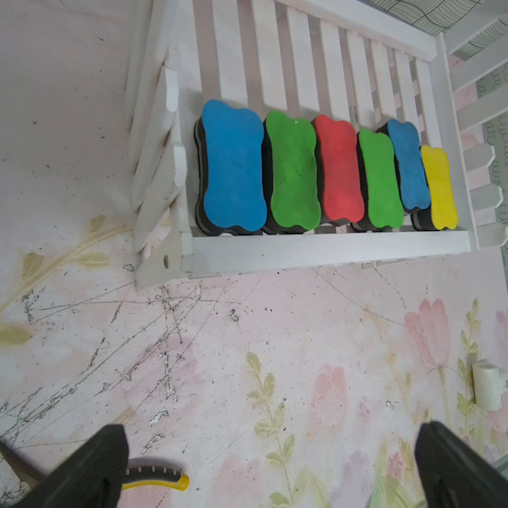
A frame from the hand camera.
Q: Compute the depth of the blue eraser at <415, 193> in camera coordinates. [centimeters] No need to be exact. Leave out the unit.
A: 25
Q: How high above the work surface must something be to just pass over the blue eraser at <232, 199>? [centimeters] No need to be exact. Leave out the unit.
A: 15
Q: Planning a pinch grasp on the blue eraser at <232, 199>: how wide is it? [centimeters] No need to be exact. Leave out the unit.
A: 4
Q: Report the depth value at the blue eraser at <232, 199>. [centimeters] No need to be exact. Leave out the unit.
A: 17
